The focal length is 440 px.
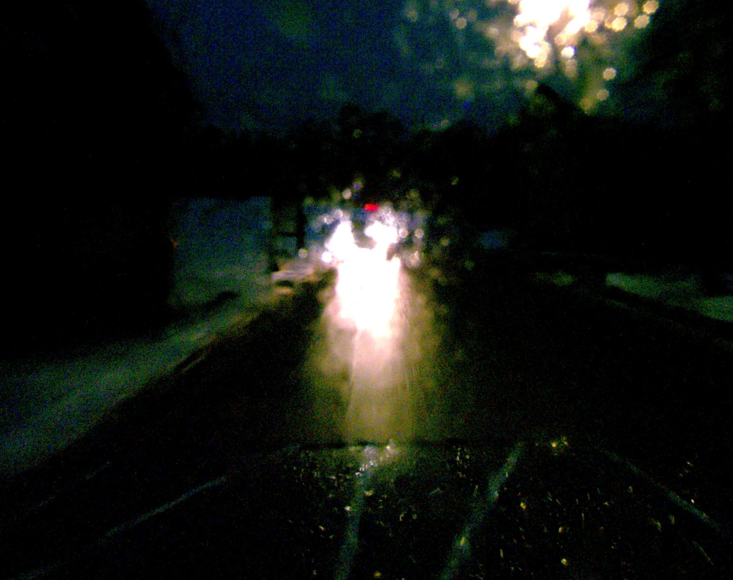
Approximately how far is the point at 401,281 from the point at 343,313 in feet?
10.3

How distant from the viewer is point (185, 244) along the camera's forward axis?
1761 cm

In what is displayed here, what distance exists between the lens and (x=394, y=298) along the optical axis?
28.7 ft

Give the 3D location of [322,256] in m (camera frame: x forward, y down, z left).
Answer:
(17.81, -1.38, 1.81)

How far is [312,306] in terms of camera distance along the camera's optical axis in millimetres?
8747

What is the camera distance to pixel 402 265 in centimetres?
1397

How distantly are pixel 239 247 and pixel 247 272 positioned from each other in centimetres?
587

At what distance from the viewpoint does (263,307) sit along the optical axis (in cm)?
842

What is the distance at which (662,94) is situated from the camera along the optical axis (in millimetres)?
6960

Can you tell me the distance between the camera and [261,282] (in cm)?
1119

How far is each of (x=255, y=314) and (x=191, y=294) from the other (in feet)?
9.81

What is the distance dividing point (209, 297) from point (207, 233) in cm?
1248

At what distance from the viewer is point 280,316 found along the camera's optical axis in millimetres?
8026

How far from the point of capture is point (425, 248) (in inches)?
827

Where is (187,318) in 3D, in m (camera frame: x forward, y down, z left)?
(8.30, 0.51, 3.30)

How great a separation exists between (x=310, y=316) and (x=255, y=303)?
1561 mm

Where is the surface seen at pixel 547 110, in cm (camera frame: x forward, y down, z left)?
(2452, -1056, -1076)
